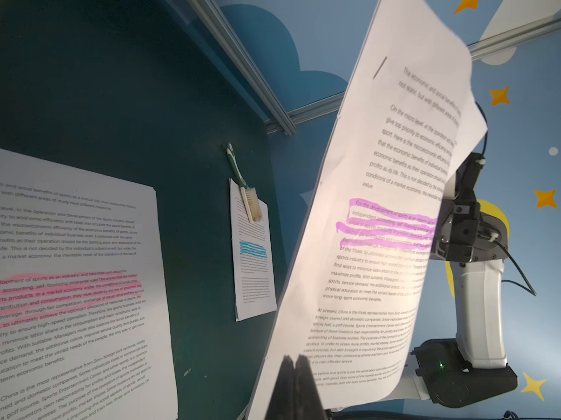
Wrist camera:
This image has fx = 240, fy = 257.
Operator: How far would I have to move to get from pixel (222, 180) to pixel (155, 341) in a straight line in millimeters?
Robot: I get 316 millimetres.
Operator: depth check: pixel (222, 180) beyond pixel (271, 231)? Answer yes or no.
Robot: No
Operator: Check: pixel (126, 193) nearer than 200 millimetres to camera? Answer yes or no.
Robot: No
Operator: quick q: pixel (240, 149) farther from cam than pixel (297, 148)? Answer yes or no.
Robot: No
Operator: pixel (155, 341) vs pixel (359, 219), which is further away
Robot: pixel (155, 341)
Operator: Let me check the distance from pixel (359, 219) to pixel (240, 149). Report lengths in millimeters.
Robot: They're about 539 millimetres apart.
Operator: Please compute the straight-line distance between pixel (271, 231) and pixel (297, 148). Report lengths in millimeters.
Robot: It's about 304 millimetres.
